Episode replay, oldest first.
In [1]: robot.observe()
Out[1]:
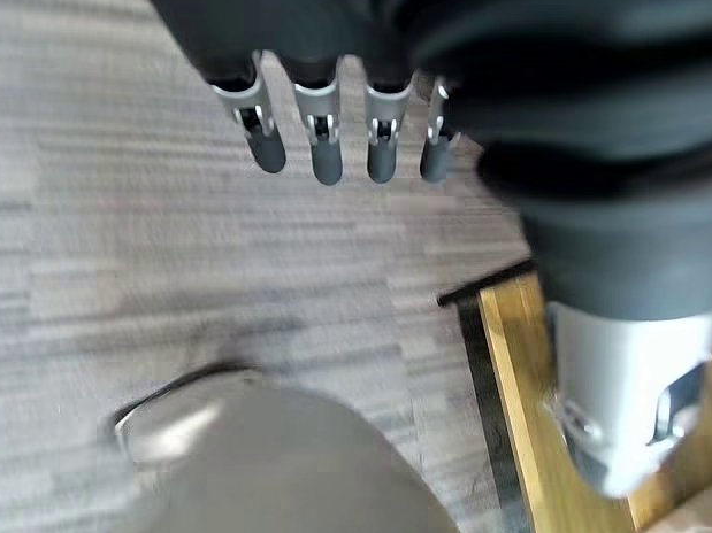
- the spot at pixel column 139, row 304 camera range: 53 cm
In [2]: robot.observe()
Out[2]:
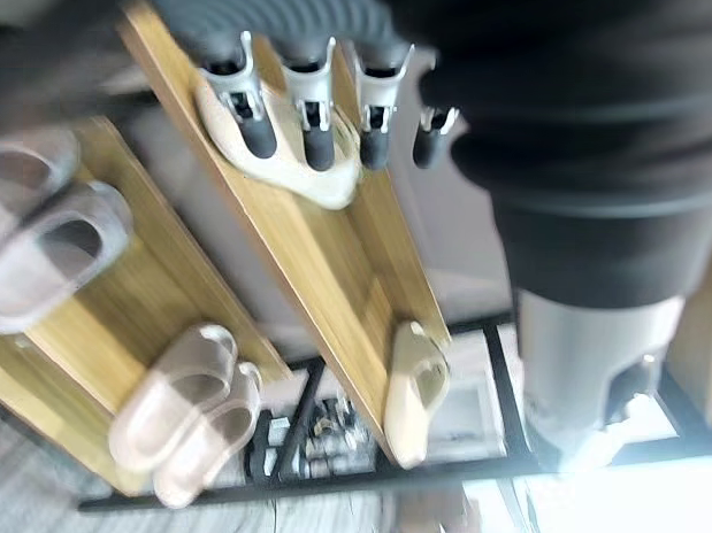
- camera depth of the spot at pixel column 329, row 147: 17 cm
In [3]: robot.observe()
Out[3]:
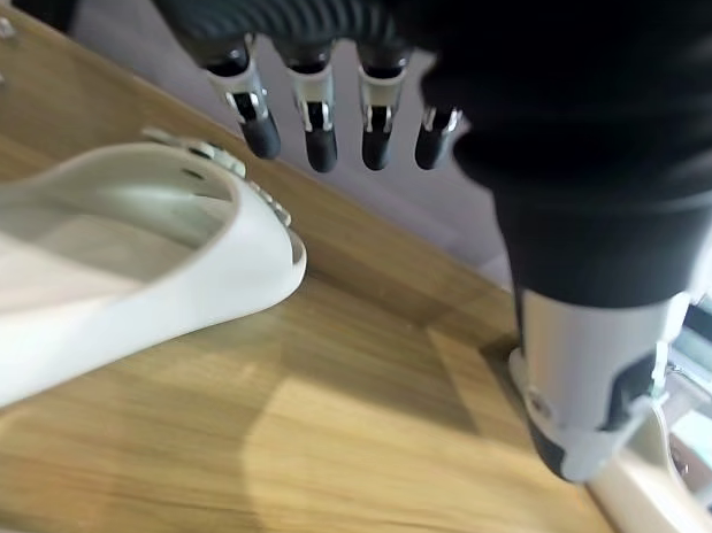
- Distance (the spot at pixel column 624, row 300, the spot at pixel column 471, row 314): 43 cm
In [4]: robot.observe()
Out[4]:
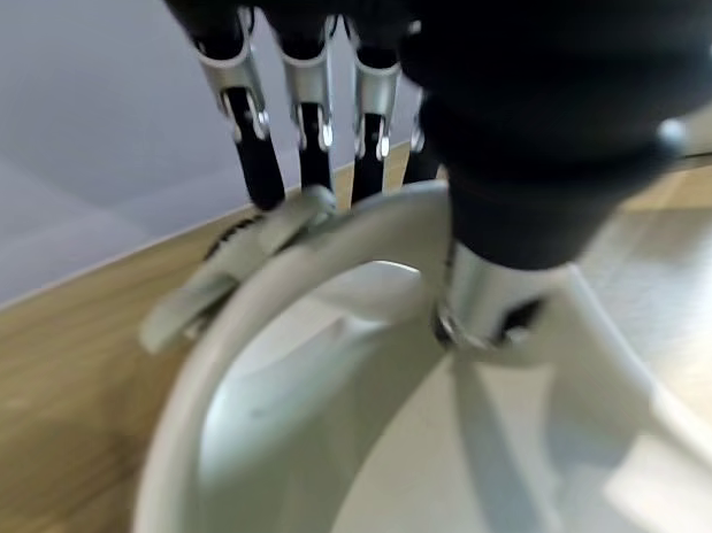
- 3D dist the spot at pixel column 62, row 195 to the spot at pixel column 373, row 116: 36 cm
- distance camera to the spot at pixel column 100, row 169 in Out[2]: 57 cm
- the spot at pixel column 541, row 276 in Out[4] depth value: 8 cm
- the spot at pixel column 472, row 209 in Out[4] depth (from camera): 8 cm
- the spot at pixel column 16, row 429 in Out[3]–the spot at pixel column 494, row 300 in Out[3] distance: 46 cm
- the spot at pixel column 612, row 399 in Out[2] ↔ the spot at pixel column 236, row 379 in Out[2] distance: 67 cm
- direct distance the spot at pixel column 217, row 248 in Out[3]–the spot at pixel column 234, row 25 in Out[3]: 12 cm
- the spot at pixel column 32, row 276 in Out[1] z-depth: 50 cm
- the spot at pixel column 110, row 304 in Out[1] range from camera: 52 cm
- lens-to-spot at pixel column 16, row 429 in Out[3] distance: 12 cm
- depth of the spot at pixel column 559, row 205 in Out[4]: 7 cm
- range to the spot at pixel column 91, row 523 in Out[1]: 44 cm
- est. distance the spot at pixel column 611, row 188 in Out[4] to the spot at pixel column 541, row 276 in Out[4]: 3 cm
